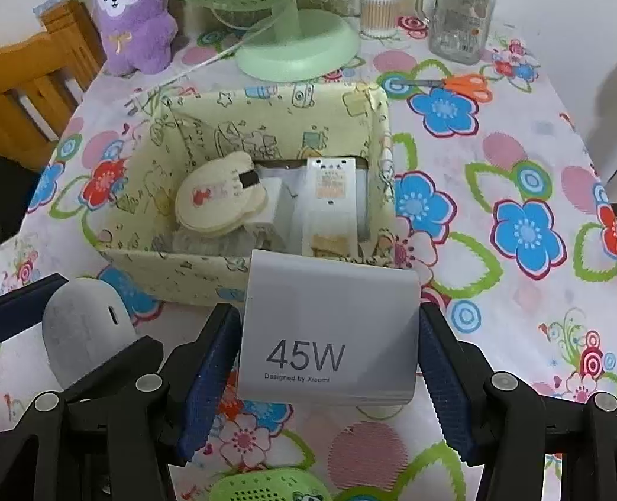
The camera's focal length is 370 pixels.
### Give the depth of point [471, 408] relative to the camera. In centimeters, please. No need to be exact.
7 cm

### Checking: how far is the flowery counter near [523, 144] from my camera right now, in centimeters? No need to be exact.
34 cm

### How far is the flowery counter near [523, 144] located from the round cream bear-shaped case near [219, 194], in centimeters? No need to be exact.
32 cm

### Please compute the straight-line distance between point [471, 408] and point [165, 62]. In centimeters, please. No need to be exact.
57 cm

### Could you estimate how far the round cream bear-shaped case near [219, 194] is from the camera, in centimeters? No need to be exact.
29 cm

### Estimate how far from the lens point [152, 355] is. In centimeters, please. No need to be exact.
13 cm

